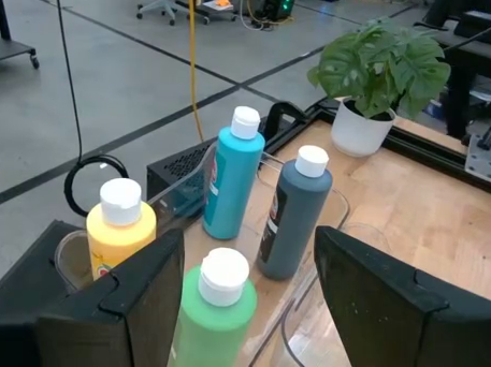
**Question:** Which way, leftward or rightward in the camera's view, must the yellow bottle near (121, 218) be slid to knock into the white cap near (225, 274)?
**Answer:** rightward

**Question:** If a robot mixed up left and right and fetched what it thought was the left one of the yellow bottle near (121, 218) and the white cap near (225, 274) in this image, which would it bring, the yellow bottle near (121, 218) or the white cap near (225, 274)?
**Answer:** the white cap

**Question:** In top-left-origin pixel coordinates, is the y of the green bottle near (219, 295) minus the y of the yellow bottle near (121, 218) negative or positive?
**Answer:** positive

